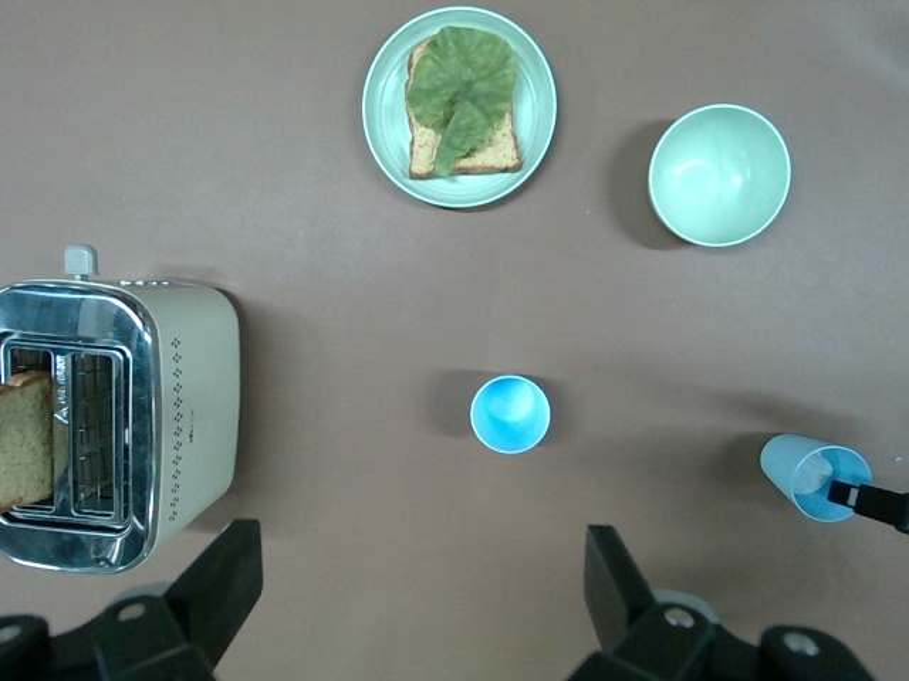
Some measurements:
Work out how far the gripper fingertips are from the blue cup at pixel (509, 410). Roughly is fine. 17 inches.
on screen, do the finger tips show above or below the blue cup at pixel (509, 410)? Below.
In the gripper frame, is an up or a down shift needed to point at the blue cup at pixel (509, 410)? Down.
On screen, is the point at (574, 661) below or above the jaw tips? Below.
